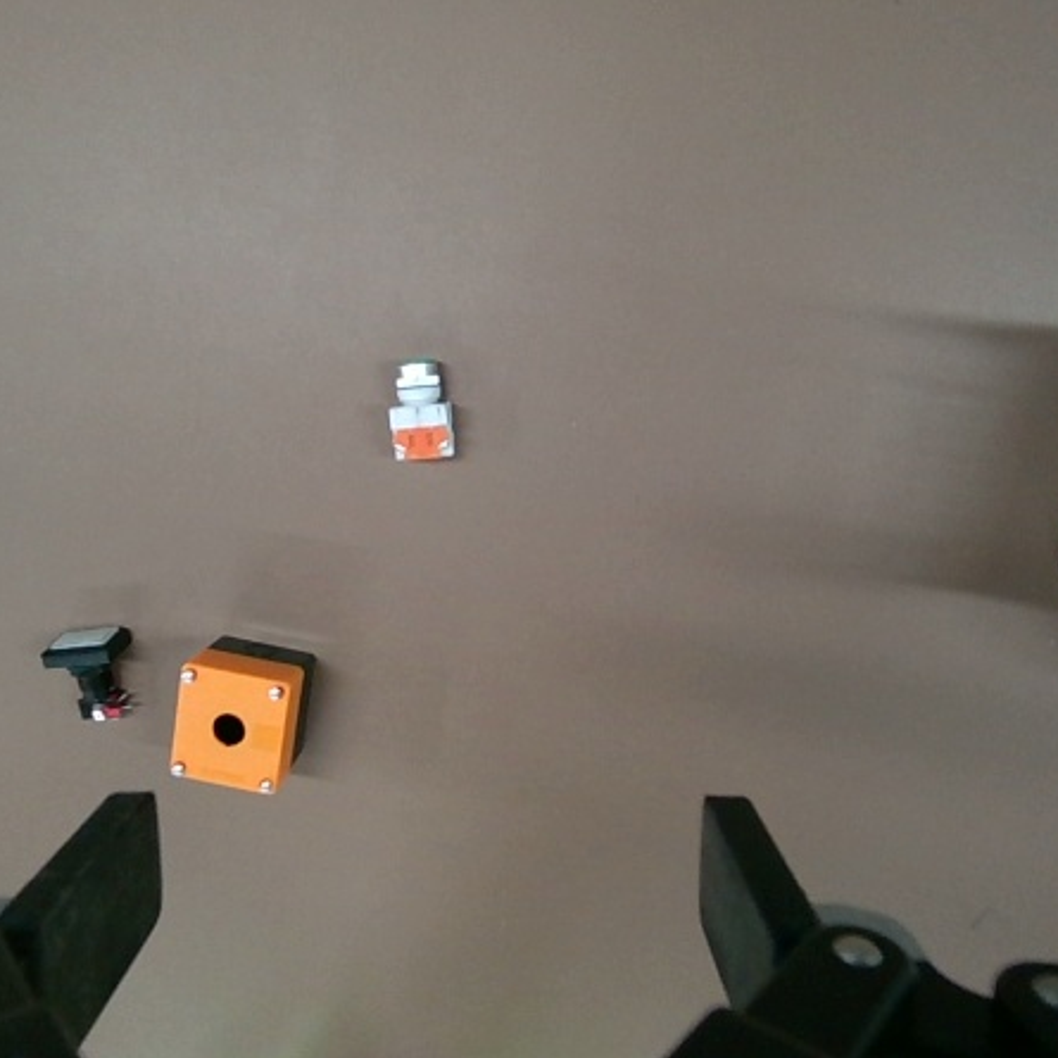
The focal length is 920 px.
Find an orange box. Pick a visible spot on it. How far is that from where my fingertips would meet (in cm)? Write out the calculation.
Where the fingertips would meet: at (430, 848), depth: about 16.4 cm
Orange box: at (238, 716), depth: about 58.7 cm
Ahead = object depth - fingertip depth = 58.7 - 16.4 = 42.3 cm
Right of the fingertips: about -14.8 cm
Down from the fingertips: about 7.6 cm
Total distance = sqrt(ahead^2 + right^2 + down^2) = sqrt(42.3^2 + (-14.8)^2 + 7.6^2) = 45.5 cm
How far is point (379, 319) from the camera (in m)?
0.60
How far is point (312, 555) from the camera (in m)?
0.63
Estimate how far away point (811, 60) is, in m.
0.56
